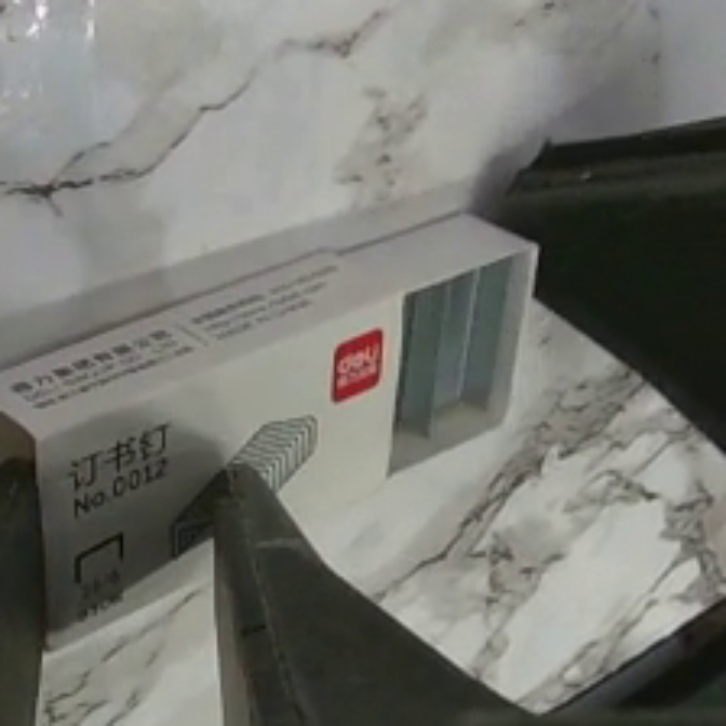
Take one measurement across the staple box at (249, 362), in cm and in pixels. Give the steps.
Real span: about 3.8 cm
Edge pixels: (199, 260), (323, 510)
Span in pixels = sqrt((323 - 199)^2 + (510 - 260)^2) = 279 px
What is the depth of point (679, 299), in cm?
16.5
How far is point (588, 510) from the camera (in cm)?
24.5
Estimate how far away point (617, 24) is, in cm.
18.8
